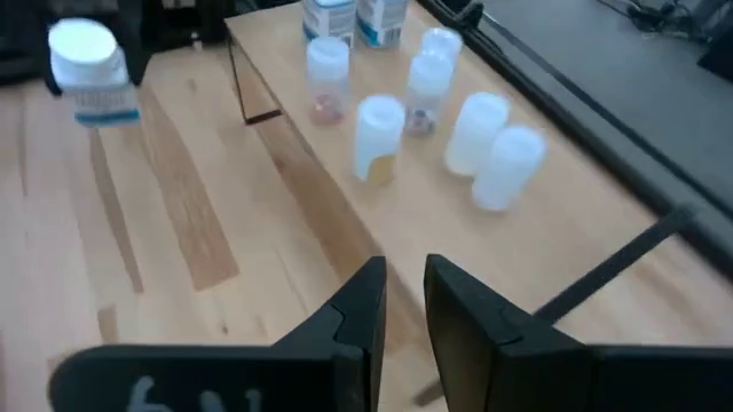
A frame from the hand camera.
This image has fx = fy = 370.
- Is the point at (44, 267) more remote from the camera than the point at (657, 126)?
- no
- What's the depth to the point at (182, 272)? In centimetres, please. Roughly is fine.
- 39 centimetres
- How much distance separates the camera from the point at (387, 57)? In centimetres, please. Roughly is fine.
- 38 centimetres
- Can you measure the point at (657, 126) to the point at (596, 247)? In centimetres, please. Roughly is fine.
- 207 centimetres
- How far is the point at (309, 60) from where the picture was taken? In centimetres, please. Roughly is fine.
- 29 centimetres
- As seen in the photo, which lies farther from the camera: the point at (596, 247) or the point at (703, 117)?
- the point at (703, 117)
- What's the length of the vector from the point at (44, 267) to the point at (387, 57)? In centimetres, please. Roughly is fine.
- 41 centimetres
